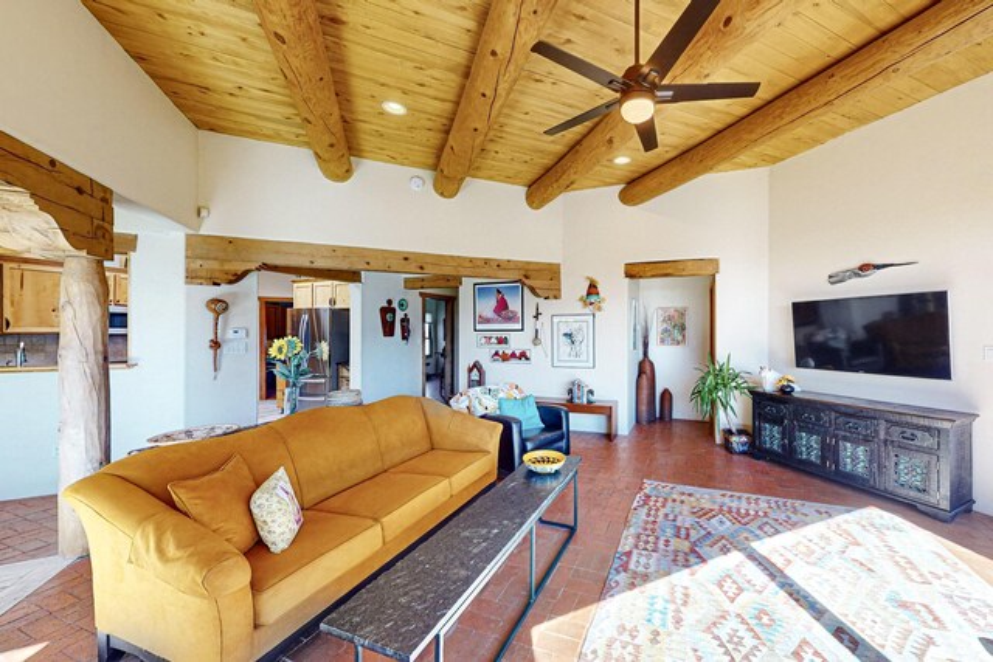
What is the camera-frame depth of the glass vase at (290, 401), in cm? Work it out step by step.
Edge pixels: (292, 385), (290, 414)
Actual span parallel to the image plane ≈ 23.8 cm
Span in the image = √((292 − 290)² + (414 − 385)²) = 29 px
Focal length ≈ 420 px
Distance from the camera = focal length × actual span / span in the image = 420 × 23.8 / 29 = 344.7 cm
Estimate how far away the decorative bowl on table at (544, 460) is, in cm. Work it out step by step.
Edge pixels: (522, 459), (566, 459)
Actual span parallel to the image plane ≈ 29.9 cm
Span in the image = 566 − 522 = 44 px
Distance from the camera = focal length × actual span / span in the image = 420 × 29.9 / 44 = 285.4 cm
